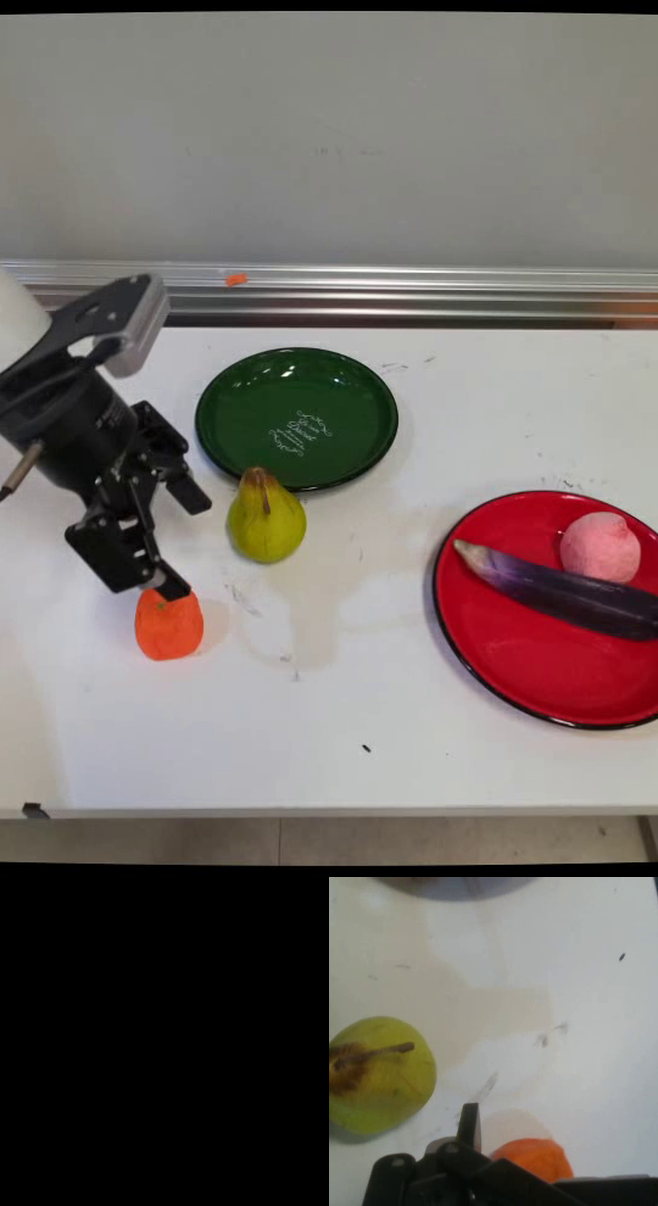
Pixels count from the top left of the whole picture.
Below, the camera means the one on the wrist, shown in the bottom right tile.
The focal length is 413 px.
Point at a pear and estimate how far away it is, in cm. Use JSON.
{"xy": [377, 1076], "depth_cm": 23.6}
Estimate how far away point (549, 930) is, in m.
0.363
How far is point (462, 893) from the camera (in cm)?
36.1
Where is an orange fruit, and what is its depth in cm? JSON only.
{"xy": [537, 1158], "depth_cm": 26.6}
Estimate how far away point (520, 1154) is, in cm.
27.0
